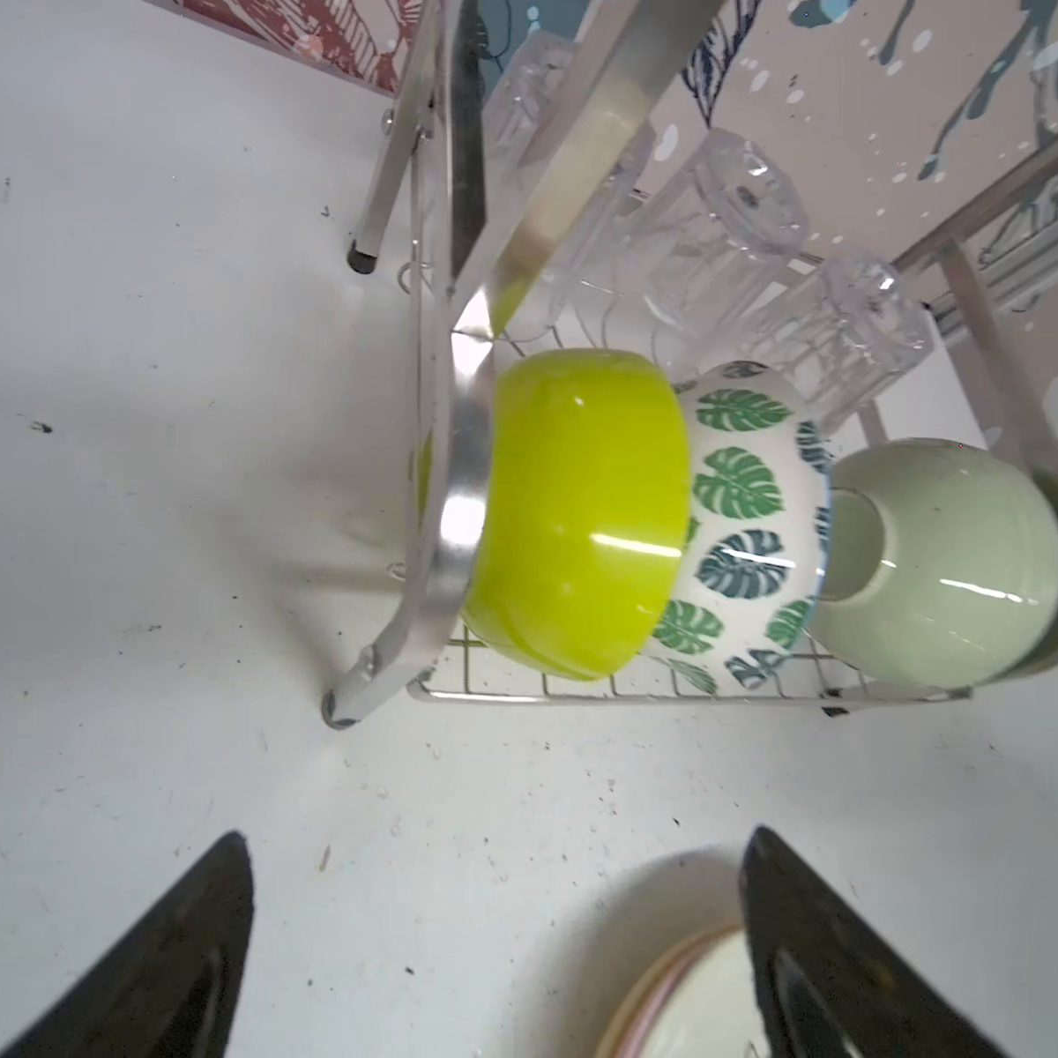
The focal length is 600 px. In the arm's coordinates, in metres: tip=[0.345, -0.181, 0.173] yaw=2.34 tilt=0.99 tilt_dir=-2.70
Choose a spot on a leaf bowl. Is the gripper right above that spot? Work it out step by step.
Leaf bowl: at (753, 567)
Where the gripper would land: (299, 840)
Offset right in the picture ≈ 0.104 m
Offset up in the picture ≈ 0.071 m
Picture right, in the arm's axes = (cos(yaw), sin(yaw)) = (cos(2.34), sin(2.34)) = (-0.696, 0.718)
Picture up, in the arm's axes = (-sin(yaw), cos(yaw)) = (-0.718, -0.696)
Move = offset right × picture right + offset up × picture up = 0.104 × (-0.696, 0.718) + 0.071 × (-0.718, -0.696) = (-0.123, 0.025) m
Target = tip + move = (0.345, -0.181) + (-0.123, 0.025) = (0.222, -0.156) m
Length of the move = √((-0.123)² + 0.025²) = 0.126 m
Lined up (within 0.02 m)? 0.126 ≥ 0.02, so no
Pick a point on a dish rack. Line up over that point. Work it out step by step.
Dish rack: at (482, 244)
Where the gripper would land: (299, 840)
Offset right in the picture ≈ -0.005 m (as if seen from straight overhead; perspective puts the point's pixel right of the landing spot)
Offset up in the picture ≈ 0.117 m
Picture right, in the arm's axes = (cos(yaw), sin(yaw)) = (cos(2.34), sin(2.34)) = (-0.696, 0.718)
Picture up, in the arm's axes = (-sin(yaw), cos(yaw)) = (-0.718, -0.696)
Move = offset right × picture right + offset up × picture up = -0.005 × (-0.696, 0.718) + 0.117 × (-0.718, -0.696) = (-0.081, -0.085) m
Target = tip + move = (0.345, -0.181) + (-0.081, -0.085) = (0.264, -0.266) m
Length of the move = √((-0.081)² + (-0.085)²) = 0.117 m
Lined up already (within 0.02 m)? 0.117 ≥ 0.02, so no
